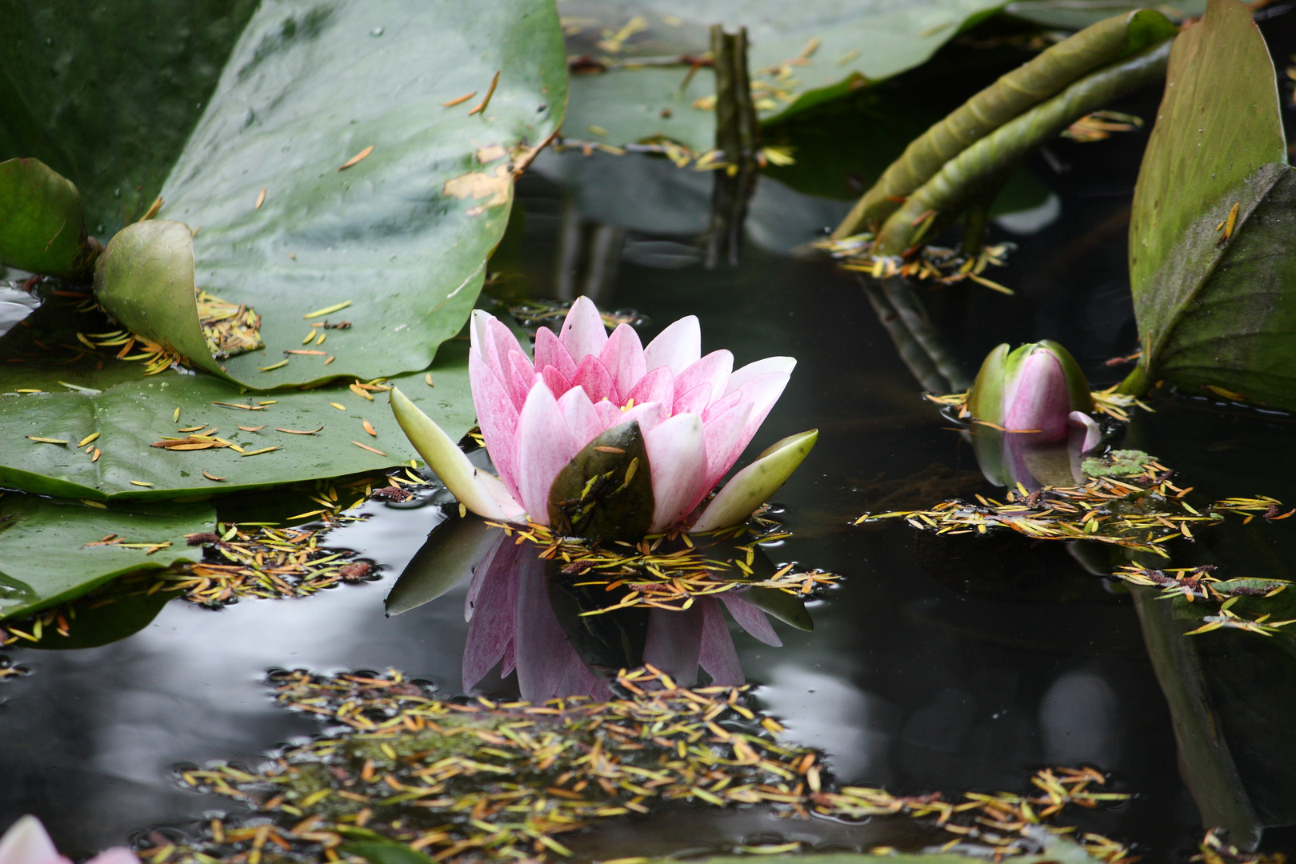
(1) Distance, the point at (318, 372) to the pink petal located at (495, 418) (centimeters)? Number only.
Solution: 9.6
(2) From where this photo was taken, how far away is the water lily bud (centimeters)? Number only.
Solution: 45.7
(3) What depth does the camera see the pink petal located at (495, 418) at (centimeters)? Number only.
Solution: 38.4
(4) Depth reading at the point at (654, 543) (centimeters)? Number only.
Solution: 39.1
(5) How far away from the viewer does the point at (1270, 331) sit (centimeters)? Number only.
Solution: 44.2
(6) Give me the range from the camera to the point at (318, 372). (in centimeters) Number only.
Solution: 45.3
(7) Depth reading at the point at (1193, 438) (centimeters)? Number only.
Solution: 45.6
